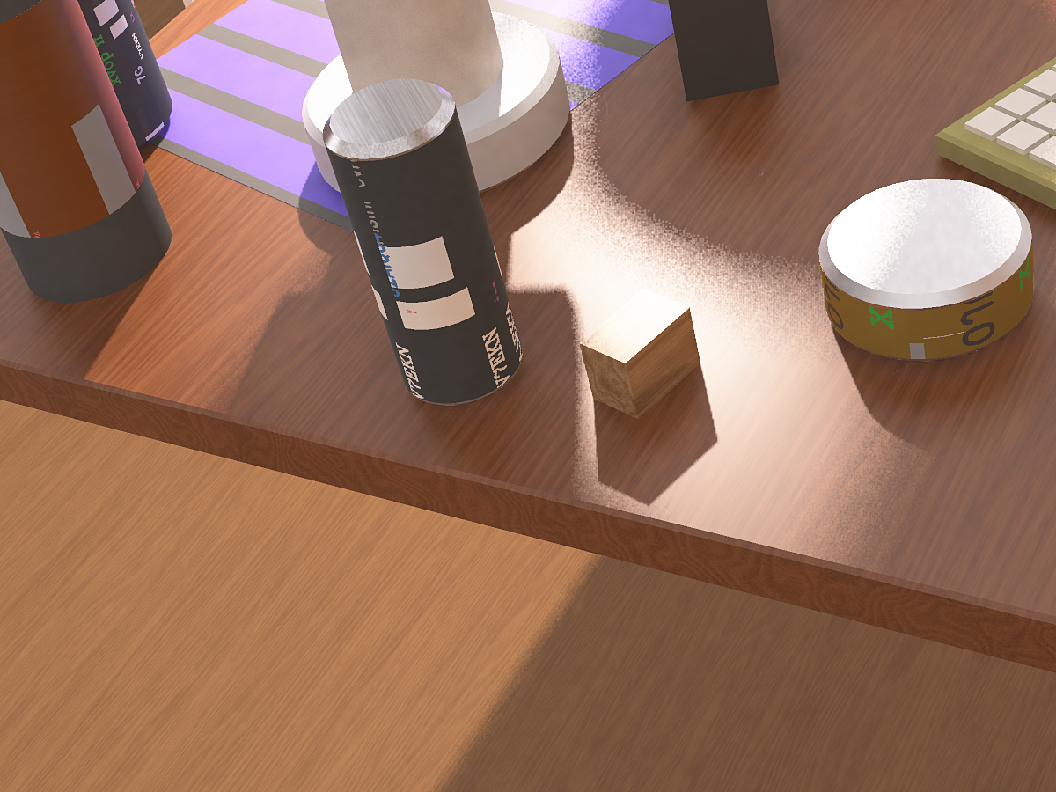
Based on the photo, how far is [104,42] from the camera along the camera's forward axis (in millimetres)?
971

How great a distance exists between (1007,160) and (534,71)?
0.236 metres

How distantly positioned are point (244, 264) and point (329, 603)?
86.4 centimetres

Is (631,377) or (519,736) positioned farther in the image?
(519,736)

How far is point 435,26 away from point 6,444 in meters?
1.270

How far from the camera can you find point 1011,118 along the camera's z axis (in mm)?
843

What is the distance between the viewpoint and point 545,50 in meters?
0.938

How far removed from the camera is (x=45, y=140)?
862 mm

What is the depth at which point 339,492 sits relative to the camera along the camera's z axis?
6.078 ft

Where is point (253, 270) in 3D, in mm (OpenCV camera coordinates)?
(-132, -60, 909)

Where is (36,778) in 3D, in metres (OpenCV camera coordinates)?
(-0.430, 0.335, 1.651)

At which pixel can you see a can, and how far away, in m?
(927,269), 0.747 m

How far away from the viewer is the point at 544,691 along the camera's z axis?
1604 millimetres

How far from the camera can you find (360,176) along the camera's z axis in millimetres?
723

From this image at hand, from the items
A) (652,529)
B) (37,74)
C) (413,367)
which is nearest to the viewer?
(652,529)

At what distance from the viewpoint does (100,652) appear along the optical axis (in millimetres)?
1753

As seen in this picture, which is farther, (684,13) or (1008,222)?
(684,13)

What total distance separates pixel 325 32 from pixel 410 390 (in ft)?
1.135
